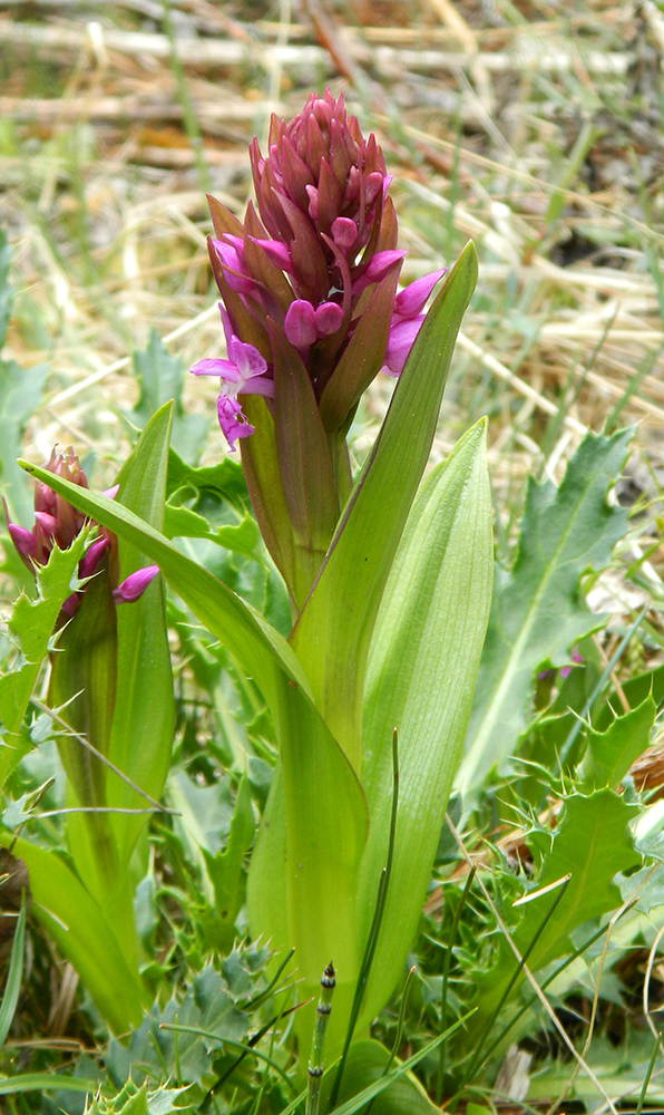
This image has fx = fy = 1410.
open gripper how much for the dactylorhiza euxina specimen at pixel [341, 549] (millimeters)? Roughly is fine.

83 millimetres

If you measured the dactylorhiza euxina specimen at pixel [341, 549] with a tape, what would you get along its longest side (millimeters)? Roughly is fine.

I make the dactylorhiza euxina specimen at pixel [341, 549] about 170 millimetres.

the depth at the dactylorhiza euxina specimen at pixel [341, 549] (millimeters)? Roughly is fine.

250 millimetres, roughly.

